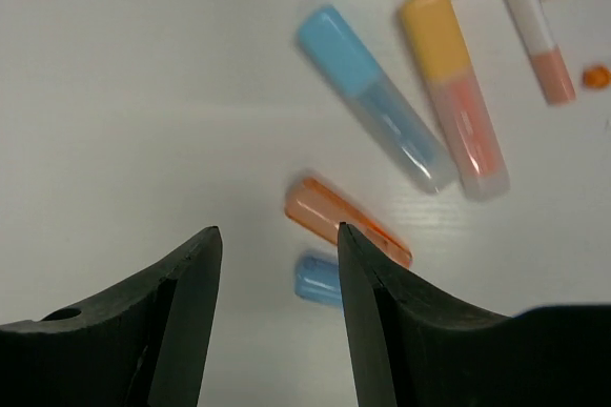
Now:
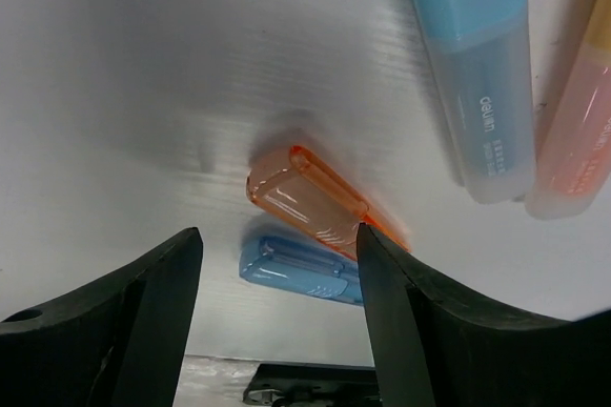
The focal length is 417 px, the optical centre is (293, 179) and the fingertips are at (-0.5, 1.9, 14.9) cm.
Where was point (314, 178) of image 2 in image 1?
[319, 191]
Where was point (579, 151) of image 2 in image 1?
[464, 139]
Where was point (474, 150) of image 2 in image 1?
[400, 151]
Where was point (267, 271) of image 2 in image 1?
[311, 282]
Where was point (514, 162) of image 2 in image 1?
[432, 155]
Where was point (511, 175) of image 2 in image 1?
[436, 166]
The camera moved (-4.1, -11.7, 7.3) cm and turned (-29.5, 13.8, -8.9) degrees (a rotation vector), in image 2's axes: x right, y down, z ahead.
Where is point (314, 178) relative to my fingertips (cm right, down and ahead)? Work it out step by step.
Same point in image 1: (319, 191)
Lens distortion: small
Corrected for the turn = (319, 191) rotated by (29.5, -13.8, 8.9) degrees = (229, -47)
Parallax in y = -47 − 178 = -225 px
Pixels from centre = -47 − 179 = -226 px
Depth = (focal length × move down − pixels from centre × move ahead) / parallax = (417 × (-11.7) − (-226) × 7.3) / (-225) = (-4878.9 − (-1649.8)) / (-225) = -3229.1 / (-225) = 14.4 cm
Right of the camera = (x − centre x) × depth / focal length = (314 − 293) × 14.4 / 417 = 0.7 cm
Down from the camera = (y − centre y) × depth / focal length = (178 − 179) × 14.4 / 417 = 0.0 cm
From the fingertips = (right, down, depth) − fingertips = (0.7, 0.0, 14.4) − (-0.5, 1.9, 14.9) = (1.2, -1.9, -0.5) cm
Would the fingertips close on that exact spot? maybe
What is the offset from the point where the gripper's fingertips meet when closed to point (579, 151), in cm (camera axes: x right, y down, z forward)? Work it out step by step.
Same point in image 1: (464, 139)
Lens distortion: small
Corrected for the turn = (464, 139) rotated by (29.5, -13.8, 8.9) degrees = (397, -74)
Parallax in y = -74 − 151 = -225 px
Pixels from centre = -74 − 179 = -253 px
Depth = (focal length × move down − pixels from centre × move ahead) / parallax = (417 × (-11.7) − (-253) × 7.3) / (-225) = (-4878.9 − (-1846.9)) / (-225) = -3032 / (-225) = 13.5 cm
Right of the camera = (x − centre x) × depth / focal length = (579 − 293) × 13.5 / 417 = 9.3 cm
Down from the camera = (y − centre y) × depth / focal length = (151 − 179) × 13.5 / 417 = -0.9 cm
From the fingertips = (right, down, depth) − fingertips = (9.3, -0.9, 13.5) − (-0.5, 1.9, 14.9) = (9.8, -2.8, -1.4) cm
Would the fingertips close on that exact spot? no
